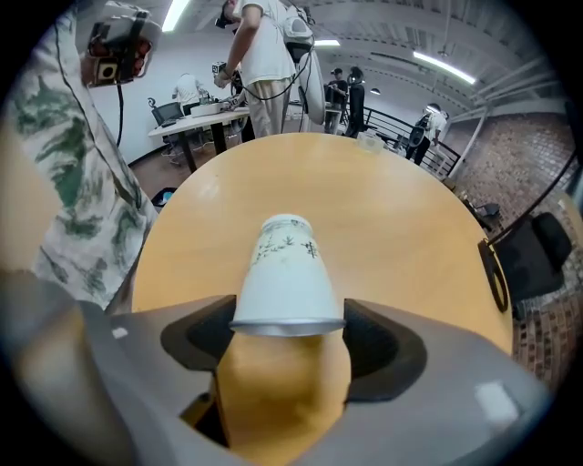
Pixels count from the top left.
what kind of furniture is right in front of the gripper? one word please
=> table
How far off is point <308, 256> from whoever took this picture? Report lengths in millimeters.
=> 88 mm
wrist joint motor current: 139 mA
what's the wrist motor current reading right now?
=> 139 mA
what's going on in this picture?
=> a gripper is around an upside-down paper cup with a leafy print on a round table, with several people standing in the room behind it.
